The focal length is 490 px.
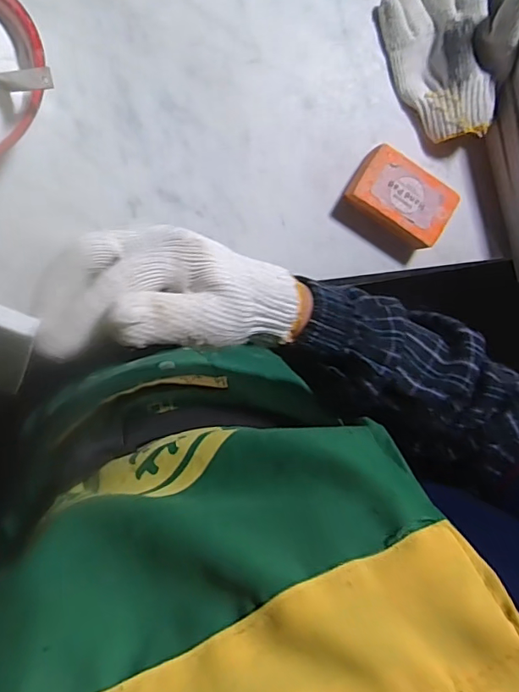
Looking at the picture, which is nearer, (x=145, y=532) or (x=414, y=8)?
(x=145, y=532)

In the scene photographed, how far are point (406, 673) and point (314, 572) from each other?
41 mm

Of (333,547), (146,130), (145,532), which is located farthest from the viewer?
(146,130)

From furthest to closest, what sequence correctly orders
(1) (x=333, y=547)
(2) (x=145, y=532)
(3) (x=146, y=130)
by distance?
(3) (x=146, y=130), (2) (x=145, y=532), (1) (x=333, y=547)

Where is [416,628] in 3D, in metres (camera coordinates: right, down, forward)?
(0.052, 0.095, 0.194)

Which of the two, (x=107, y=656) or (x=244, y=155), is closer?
(x=107, y=656)

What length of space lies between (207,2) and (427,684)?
1.657 ft

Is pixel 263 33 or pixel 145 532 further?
pixel 263 33

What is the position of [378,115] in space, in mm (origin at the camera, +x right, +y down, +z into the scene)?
(116, -231, 473)

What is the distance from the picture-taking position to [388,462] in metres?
0.245

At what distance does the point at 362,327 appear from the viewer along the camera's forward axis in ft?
1.040

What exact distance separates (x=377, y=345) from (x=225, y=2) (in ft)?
1.175

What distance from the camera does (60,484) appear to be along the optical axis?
0.333 meters

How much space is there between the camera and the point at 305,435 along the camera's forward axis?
274mm

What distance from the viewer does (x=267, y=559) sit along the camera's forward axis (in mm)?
215

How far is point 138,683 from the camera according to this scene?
19.7 cm

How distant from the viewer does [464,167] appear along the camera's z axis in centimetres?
50.0

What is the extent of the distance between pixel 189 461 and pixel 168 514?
45mm

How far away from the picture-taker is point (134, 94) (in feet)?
1.361

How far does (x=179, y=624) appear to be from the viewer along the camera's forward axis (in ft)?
0.703

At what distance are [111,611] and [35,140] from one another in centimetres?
36.7

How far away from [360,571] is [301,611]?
1.06 inches

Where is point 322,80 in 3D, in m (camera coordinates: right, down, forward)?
(0.061, -0.261, 0.453)
